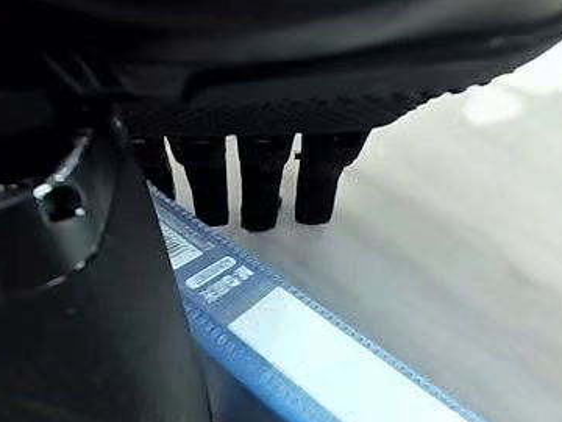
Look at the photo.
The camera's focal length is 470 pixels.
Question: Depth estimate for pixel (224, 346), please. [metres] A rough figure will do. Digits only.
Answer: 0.08

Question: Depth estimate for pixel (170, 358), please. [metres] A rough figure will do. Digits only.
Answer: 0.06

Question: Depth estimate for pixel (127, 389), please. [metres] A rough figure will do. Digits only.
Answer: 0.06

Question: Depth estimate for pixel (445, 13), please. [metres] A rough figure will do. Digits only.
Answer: 0.05

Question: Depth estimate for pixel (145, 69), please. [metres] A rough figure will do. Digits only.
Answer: 0.05

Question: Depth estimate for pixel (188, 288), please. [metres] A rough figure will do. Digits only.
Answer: 0.09

